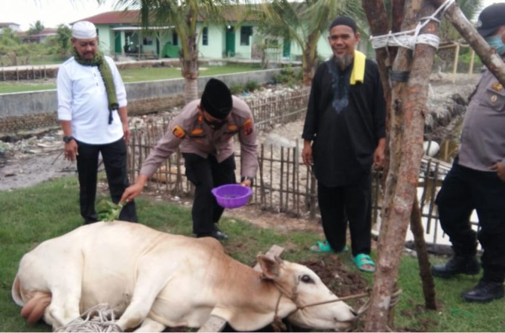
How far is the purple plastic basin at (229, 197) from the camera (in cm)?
462.9
